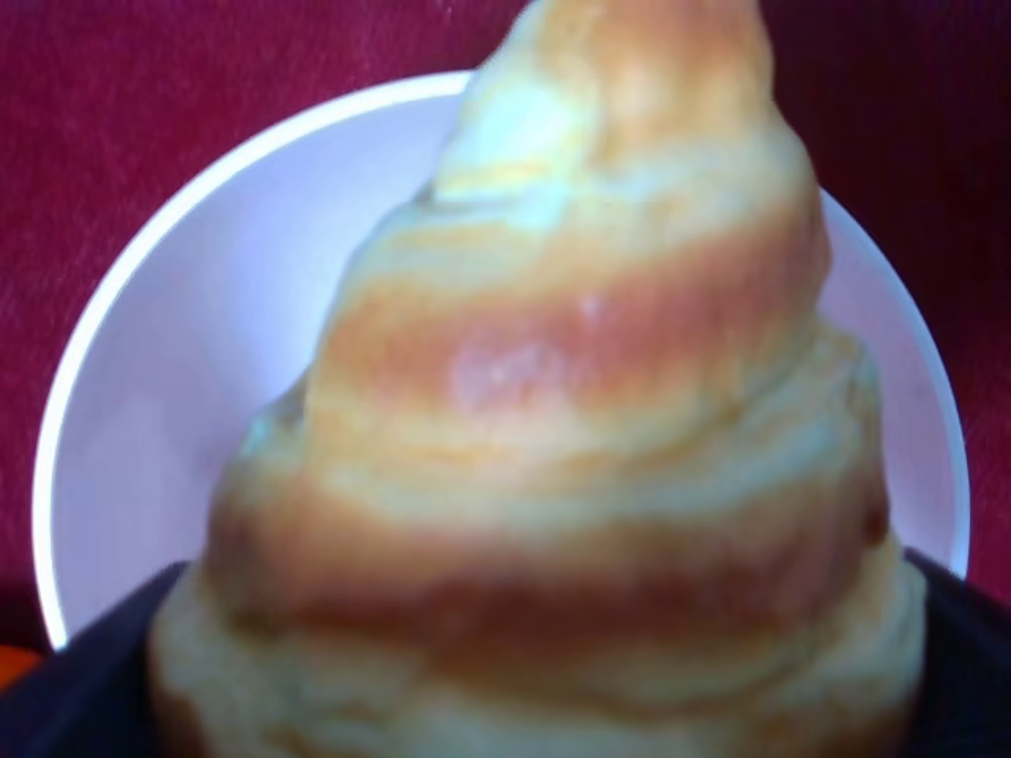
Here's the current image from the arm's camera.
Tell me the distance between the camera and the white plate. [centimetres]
Somewhere near 17.5 cm.
